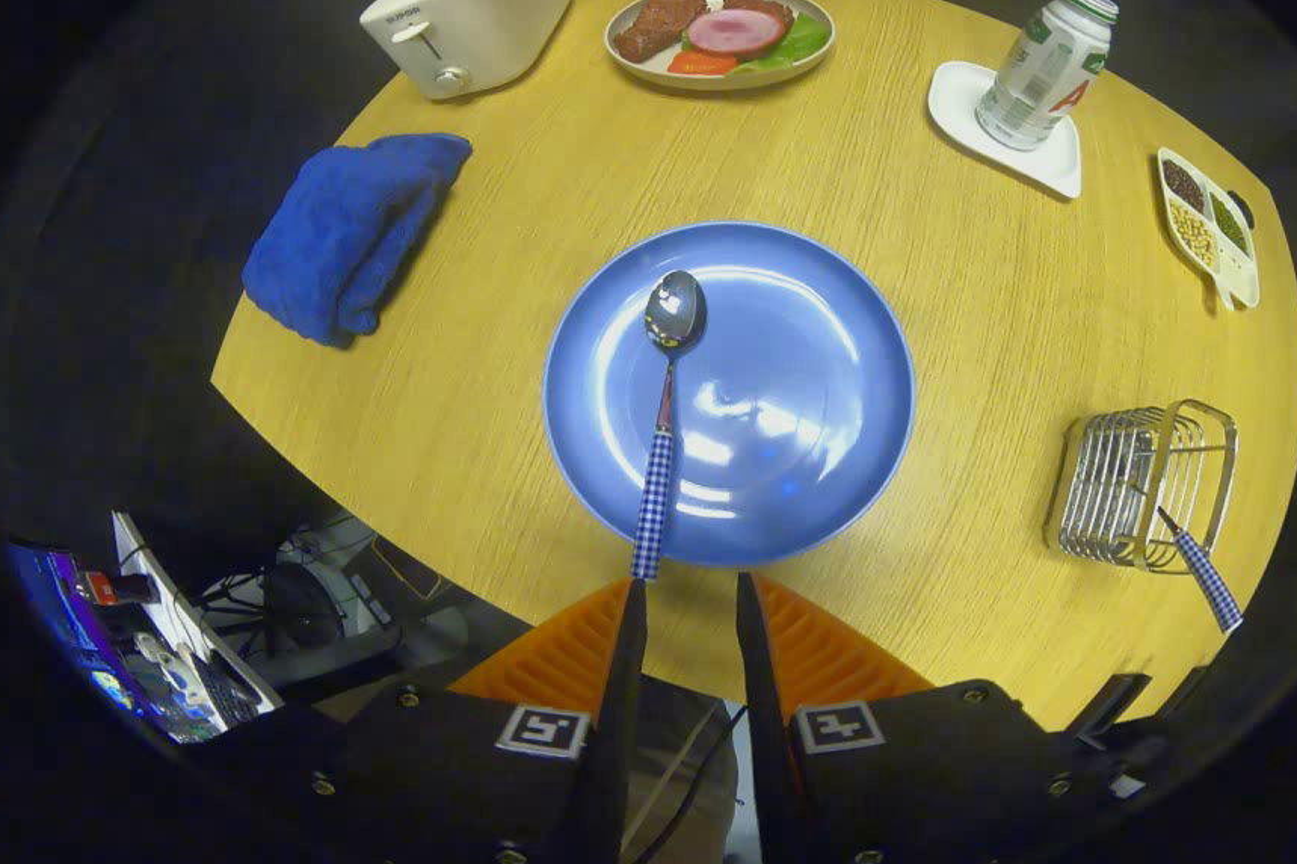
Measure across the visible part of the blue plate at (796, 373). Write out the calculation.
Actual size: about 20.8 cm
Edge pixels: (544, 393), (912, 393)
Size in the image = 912 - 544 = 368 px
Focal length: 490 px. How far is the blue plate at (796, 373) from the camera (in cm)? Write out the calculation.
Depth = focal length * actual size / size in the image = 490 * 20.8 / 368 = 27.7 cm
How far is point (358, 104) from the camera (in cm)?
40.8
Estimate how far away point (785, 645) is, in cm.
10.1
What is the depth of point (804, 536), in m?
0.248
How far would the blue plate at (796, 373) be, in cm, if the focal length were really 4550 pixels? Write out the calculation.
Depth = focal length * actual size / size in the image = 4550 * 20.8 / 368 = 257.2 cm
